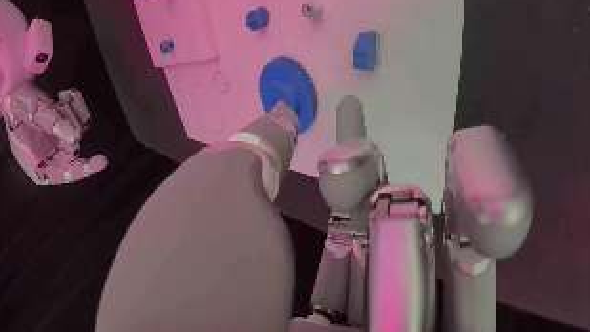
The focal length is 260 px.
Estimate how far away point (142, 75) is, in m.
0.422
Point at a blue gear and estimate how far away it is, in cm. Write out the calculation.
Pixel: (287, 81)
Edges: (262, 74), (317, 109)
Size in pixels = √((317 − 262)² + (109 − 74)²) = 65 px
Real size ≈ 5.9 cm
Distance from the camera = focal length × real size ÷ size in pixels = 260 × 5.9 ÷ 65 = 23.6 cm
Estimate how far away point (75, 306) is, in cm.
66.7
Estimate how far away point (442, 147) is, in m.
0.192
